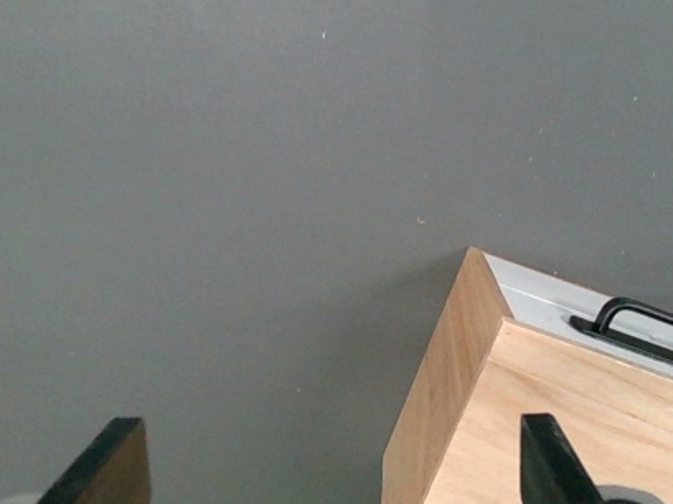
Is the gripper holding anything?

No, nothing visible

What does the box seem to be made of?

Mostly wood

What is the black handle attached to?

The white front panel

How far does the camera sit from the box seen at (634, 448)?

about 45.6 cm

